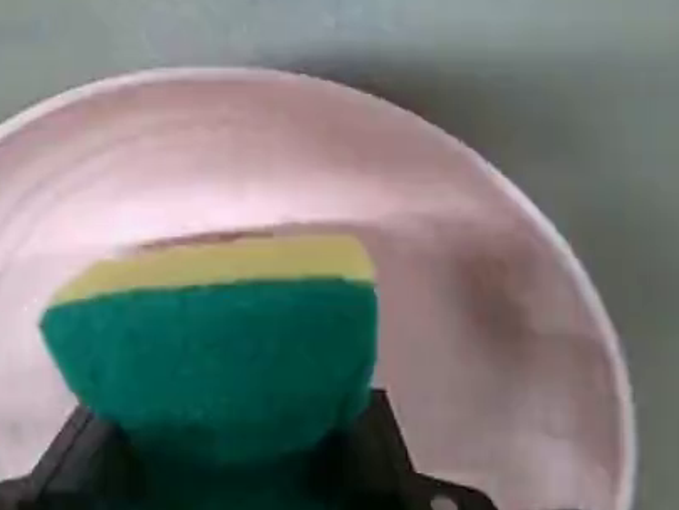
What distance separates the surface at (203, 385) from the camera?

By my estimate, the surface at (203, 385) is 12.4 centimetres from the camera.

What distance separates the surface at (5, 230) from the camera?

By my estimate, the surface at (5, 230) is 17.0 centimetres from the camera.

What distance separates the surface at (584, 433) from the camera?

By my estimate, the surface at (584, 433) is 17.0 centimetres from the camera.

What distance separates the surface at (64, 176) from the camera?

By my estimate, the surface at (64, 176) is 16.5 centimetres from the camera.

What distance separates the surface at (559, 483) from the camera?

By my estimate, the surface at (559, 483) is 17.6 centimetres from the camera.

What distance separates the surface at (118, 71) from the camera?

By my estimate, the surface at (118, 71) is 16.3 centimetres from the camera.

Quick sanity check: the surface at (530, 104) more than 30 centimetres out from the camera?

no

